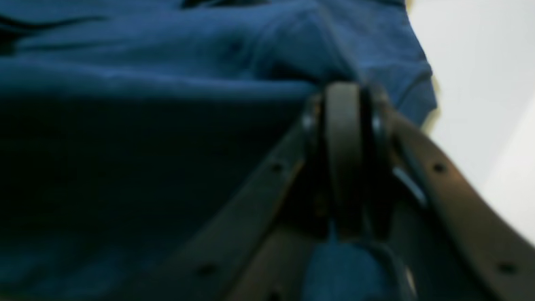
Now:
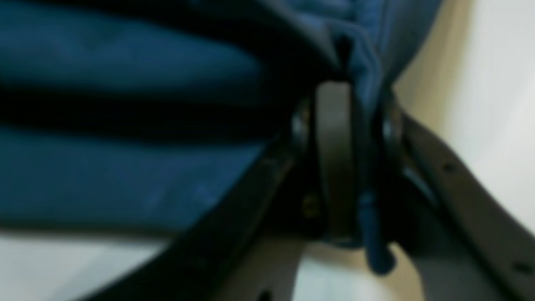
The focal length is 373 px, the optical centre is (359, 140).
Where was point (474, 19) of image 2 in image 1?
hidden
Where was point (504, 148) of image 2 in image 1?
hidden
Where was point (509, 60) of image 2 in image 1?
hidden
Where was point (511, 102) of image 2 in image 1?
hidden
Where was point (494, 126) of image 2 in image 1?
hidden
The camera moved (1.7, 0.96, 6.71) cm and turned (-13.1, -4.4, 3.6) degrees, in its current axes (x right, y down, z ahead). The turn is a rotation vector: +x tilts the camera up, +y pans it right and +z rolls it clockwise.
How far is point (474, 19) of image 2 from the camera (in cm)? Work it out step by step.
Same point in image 1: hidden, so can't triangulate
Depth by eye ≈ 14.8 cm
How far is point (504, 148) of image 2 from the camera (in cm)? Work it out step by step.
Same point in image 1: hidden, so can't triangulate
Depth by eye ≈ 14.4 cm
